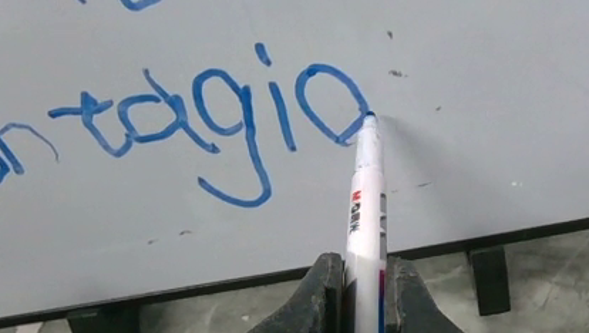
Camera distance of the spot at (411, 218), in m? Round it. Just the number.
0.23
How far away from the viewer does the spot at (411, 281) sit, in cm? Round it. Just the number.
13
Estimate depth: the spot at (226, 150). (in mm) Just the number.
220
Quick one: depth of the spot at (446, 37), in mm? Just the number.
190
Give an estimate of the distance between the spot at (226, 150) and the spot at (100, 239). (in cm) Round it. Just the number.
6
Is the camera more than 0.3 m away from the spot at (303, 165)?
nope
